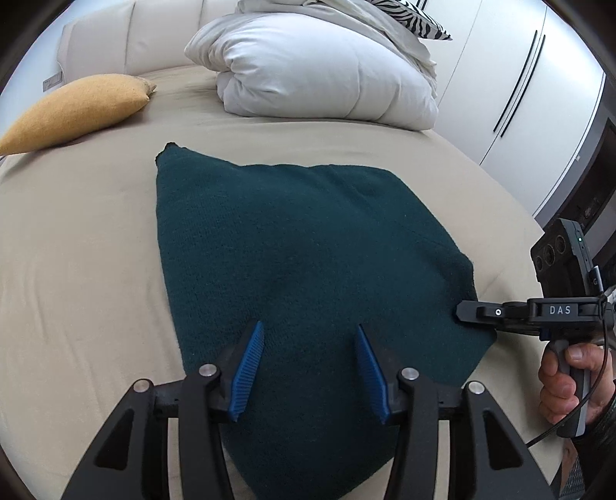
farther target (point (265,88), point (108,261)):
Point (265,88).
point (467,294) z-depth:
183 millimeters.
point (496,171) camera depth:
1094 millimeters.
sensor-to-point (263,424) distance:
105 millimeters.
direct distance point (496,171)–point (265,88):
1554 millimeters.
est. distance point (263,424) to point (108,261):
160 millimeters.
distance point (481,136) to point (467,294):
1609 millimeters.
